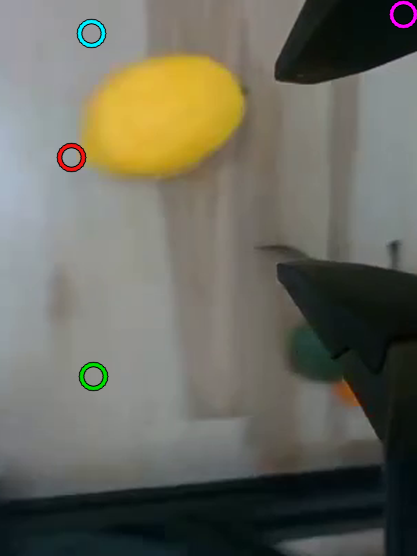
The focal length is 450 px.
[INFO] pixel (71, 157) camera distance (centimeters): 20.7
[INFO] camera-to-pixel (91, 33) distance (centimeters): 19.8
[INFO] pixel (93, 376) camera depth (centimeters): 22.6
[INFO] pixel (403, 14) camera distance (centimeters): 6.9
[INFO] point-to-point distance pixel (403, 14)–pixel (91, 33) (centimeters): 17.1
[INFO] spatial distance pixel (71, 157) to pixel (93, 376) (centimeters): 10.5
